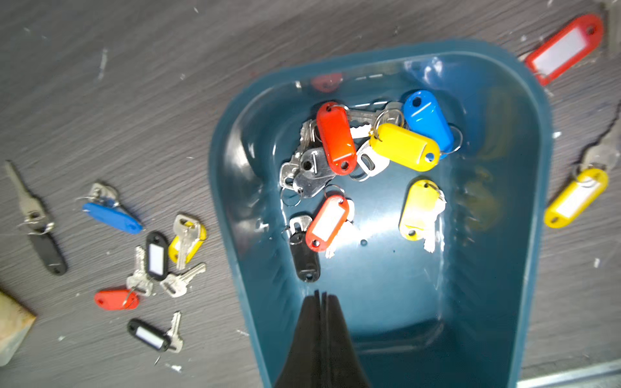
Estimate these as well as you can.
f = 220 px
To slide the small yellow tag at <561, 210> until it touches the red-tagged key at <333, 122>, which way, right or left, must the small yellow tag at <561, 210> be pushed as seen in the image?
Left
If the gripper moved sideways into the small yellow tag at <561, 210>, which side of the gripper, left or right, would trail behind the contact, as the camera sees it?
Left
